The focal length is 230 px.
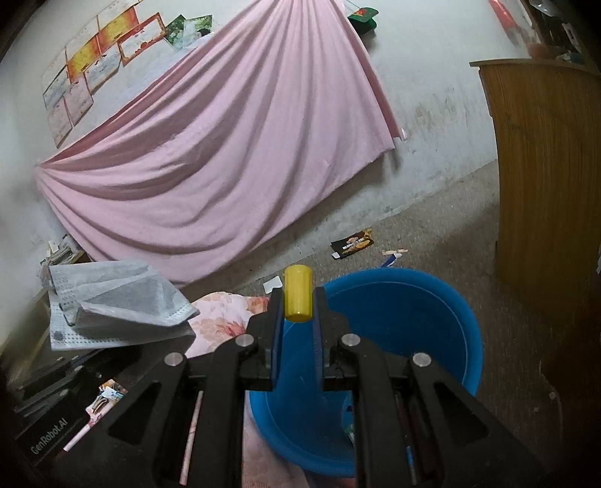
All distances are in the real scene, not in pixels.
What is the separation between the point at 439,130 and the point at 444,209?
0.476 metres

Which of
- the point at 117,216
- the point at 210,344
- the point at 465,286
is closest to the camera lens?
the point at 210,344

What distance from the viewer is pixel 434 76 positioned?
0.897 m

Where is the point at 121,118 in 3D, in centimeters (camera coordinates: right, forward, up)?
(-81.5, 72.7, 56.2)

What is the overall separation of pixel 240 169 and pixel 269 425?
94.6cm

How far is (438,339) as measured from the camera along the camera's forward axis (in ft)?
0.770

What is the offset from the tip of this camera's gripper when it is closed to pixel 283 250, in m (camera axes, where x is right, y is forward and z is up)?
(-0.068, 1.093, -0.025)

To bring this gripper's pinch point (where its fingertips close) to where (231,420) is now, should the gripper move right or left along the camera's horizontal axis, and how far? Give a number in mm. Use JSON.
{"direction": "left", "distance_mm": 18}

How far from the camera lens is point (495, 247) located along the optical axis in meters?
0.699

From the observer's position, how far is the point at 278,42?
2.417 feet

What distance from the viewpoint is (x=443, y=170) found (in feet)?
3.807

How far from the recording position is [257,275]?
126.1 centimetres

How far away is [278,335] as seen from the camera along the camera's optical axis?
0.083 metres

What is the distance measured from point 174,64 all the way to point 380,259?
130.8cm

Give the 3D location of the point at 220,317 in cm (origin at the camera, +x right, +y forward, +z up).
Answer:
(-12.1, 33.7, -12.4)

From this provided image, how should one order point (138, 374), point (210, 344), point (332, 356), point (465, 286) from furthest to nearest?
point (465, 286) → point (210, 344) → point (138, 374) → point (332, 356)

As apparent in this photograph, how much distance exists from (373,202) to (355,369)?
1210 mm

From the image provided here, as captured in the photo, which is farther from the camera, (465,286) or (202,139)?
(202,139)

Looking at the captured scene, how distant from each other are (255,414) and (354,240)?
3.530ft

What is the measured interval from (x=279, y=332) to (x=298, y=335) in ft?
0.819

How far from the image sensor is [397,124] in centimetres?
90.1

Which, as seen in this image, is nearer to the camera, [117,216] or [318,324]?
[318,324]

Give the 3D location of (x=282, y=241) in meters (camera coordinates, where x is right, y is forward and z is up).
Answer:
(-0.072, 1.196, -0.010)

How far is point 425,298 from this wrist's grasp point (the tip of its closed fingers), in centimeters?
21.2

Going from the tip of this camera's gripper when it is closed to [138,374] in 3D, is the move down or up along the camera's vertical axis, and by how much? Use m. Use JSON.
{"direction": "down", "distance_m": 0.051}

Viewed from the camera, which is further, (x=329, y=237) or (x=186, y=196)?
(x=329, y=237)

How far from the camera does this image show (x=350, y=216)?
1.201 metres
